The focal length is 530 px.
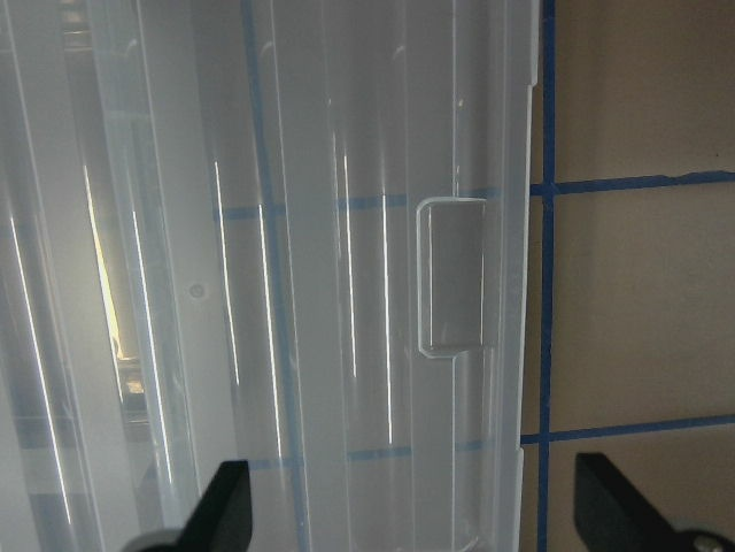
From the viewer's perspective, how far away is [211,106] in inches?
16.72

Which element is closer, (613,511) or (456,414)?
(613,511)

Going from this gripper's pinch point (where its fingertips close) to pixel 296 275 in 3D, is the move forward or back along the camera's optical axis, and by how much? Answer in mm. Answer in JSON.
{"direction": "forward", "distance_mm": 302}

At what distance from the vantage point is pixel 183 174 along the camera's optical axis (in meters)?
0.434

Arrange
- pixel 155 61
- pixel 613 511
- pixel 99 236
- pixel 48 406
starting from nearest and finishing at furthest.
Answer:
pixel 613 511 < pixel 155 61 < pixel 99 236 < pixel 48 406

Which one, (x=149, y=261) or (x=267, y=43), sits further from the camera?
(x=149, y=261)

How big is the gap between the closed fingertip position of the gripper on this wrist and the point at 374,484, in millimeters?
385

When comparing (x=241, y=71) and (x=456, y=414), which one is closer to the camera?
(x=241, y=71)

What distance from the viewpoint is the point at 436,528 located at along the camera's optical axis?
53.4 centimetres

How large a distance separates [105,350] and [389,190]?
28.2 centimetres

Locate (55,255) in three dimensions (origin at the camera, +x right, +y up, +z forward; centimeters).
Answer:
(-25.9, 1.7, 44.0)

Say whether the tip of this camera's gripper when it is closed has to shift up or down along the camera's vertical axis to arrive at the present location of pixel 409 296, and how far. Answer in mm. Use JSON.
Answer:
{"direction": "up", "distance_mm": 40}

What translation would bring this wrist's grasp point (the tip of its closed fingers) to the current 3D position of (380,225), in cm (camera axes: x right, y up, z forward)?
(-0.3, 10.1, 29.7)

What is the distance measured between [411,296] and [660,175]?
0.240 metres

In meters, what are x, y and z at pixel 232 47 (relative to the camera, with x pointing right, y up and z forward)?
(-0.107, 0.178, 0.415)

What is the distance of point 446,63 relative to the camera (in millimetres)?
430

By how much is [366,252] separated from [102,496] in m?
0.334

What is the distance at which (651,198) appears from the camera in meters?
0.468

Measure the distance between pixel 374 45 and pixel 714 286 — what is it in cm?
37.5

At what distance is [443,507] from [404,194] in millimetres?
310

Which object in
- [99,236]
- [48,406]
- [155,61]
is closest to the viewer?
[155,61]

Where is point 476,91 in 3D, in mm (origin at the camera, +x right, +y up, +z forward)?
(87, 151, 436)

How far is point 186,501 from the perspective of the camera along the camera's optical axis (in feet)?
1.649

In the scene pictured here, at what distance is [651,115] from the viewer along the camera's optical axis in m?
0.450

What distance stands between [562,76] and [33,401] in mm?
530

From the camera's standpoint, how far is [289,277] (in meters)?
0.462

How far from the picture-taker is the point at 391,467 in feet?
1.685
